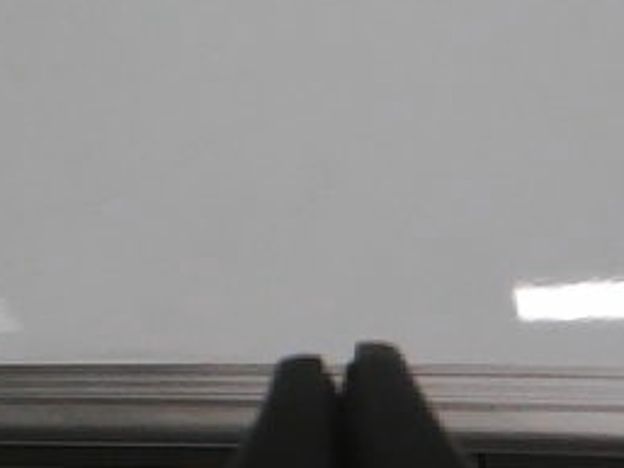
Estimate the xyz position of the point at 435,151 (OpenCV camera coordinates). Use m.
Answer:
(0.034, -0.022, 0.322)

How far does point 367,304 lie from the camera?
1.057 ft

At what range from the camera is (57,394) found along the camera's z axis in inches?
13.36

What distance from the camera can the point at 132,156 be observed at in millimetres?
344

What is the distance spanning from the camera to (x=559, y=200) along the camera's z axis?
0.312 meters

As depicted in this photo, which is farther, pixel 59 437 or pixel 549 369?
pixel 59 437

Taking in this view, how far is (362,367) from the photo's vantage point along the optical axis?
112mm

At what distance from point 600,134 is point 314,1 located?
0.089 meters

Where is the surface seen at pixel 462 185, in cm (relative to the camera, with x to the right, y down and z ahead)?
(4.1, -1.3, 31.9)

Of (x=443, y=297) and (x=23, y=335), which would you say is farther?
(x=23, y=335)

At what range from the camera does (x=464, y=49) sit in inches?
12.69

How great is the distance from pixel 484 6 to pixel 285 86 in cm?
6.0

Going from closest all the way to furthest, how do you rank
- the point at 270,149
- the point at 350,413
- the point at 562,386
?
1. the point at 350,413
2. the point at 562,386
3. the point at 270,149

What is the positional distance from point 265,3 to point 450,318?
0.104m

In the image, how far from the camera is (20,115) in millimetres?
355

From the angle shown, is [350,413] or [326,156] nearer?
[350,413]

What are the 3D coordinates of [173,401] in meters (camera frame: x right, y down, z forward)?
(-0.037, 0.045, 0.330)

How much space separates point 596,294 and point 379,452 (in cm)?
22.5

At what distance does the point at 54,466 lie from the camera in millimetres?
349

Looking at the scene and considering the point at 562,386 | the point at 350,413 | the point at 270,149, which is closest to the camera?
the point at 350,413

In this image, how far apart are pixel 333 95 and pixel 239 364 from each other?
7.8 cm

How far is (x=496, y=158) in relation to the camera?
318 millimetres

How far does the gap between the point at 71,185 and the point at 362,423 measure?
0.262m
